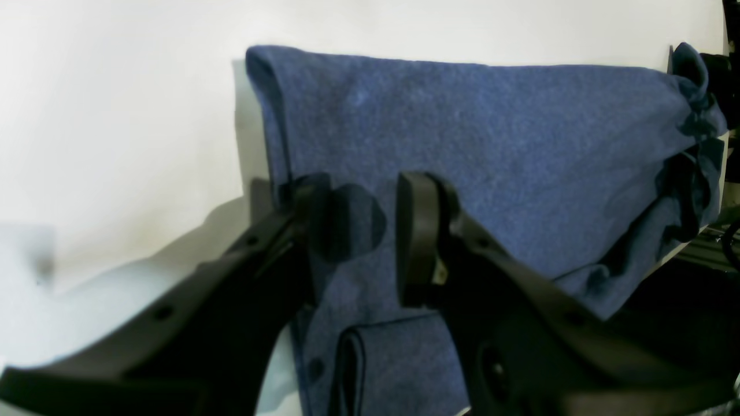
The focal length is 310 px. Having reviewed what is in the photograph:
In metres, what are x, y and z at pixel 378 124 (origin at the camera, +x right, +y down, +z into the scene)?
(0.001, -0.037, 0.133)

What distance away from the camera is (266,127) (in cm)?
11.4

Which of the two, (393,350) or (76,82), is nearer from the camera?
(76,82)

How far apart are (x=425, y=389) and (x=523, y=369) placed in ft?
0.412

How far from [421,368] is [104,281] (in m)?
0.143

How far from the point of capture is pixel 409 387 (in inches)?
6.42

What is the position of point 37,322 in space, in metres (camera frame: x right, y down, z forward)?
(-0.105, 0.034, 0.095)

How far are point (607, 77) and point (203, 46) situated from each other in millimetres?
258

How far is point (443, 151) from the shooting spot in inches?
5.98

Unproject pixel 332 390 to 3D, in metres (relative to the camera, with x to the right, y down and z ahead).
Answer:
(-0.021, 0.084, 0.146)

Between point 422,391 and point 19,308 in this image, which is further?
point 422,391

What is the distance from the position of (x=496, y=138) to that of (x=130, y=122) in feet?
0.517

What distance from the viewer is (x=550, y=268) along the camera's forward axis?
0.784 feet

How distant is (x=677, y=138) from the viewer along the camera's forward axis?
0.300m

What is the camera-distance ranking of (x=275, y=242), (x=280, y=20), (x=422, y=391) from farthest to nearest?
1. (x=422, y=391)
2. (x=280, y=20)
3. (x=275, y=242)

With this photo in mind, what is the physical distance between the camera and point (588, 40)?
0.240 metres

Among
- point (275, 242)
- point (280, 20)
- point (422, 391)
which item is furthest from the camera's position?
point (422, 391)

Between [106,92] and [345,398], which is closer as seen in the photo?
[106,92]

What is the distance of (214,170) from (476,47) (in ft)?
0.505

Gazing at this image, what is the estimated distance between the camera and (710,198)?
34.7 centimetres

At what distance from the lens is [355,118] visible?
0.127 m

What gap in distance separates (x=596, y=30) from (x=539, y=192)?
0.155 m

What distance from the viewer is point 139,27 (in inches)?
3.93
